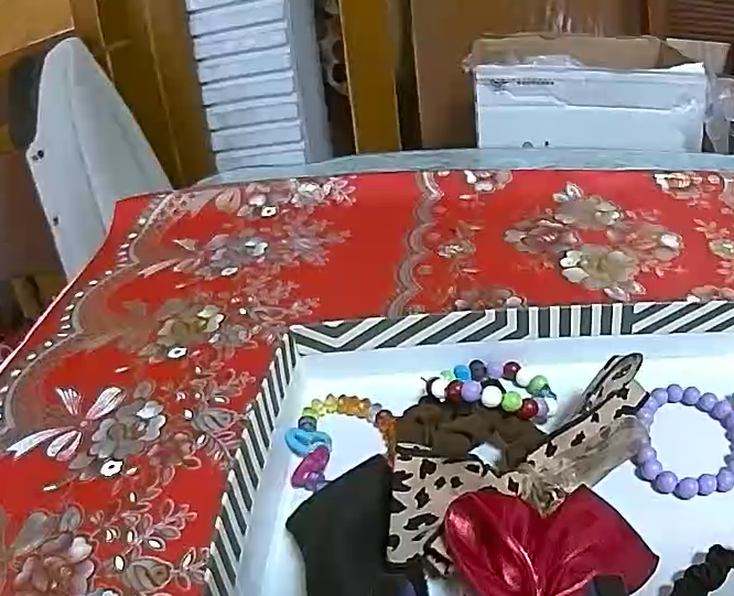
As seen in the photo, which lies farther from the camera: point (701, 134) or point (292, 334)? Point (701, 134).
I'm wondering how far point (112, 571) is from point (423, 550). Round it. Roughly 15 centimetres.
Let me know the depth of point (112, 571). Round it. Roughly 28 centimetres.
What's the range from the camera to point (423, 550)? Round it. Roughly 24 centimetres.
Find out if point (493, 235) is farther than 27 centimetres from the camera Yes.
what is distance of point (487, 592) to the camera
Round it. Roughly 21 centimetres.
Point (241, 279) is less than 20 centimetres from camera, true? No.
